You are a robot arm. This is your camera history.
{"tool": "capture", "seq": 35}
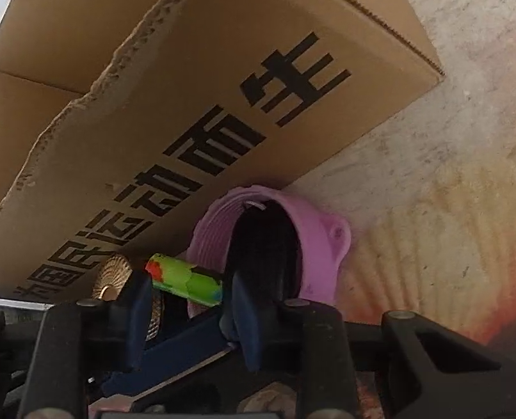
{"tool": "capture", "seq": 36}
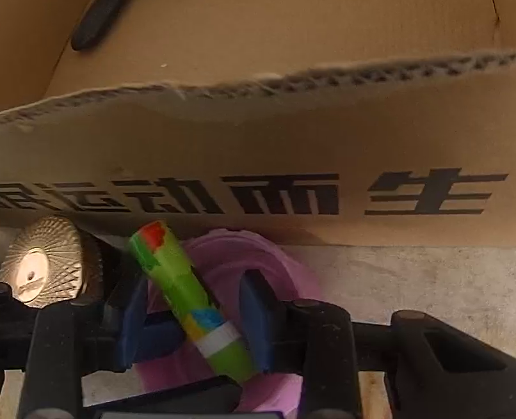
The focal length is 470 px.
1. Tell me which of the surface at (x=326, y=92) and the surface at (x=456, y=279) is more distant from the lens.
the surface at (x=456, y=279)
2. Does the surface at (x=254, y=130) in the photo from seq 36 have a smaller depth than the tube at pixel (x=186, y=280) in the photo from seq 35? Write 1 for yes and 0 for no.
1
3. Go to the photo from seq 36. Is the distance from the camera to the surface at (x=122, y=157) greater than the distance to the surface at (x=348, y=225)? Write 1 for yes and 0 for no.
0
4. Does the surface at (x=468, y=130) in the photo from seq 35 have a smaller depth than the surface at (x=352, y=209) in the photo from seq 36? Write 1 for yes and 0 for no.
0
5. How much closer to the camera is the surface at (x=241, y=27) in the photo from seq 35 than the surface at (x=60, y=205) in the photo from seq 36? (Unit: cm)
6.9 centimeters
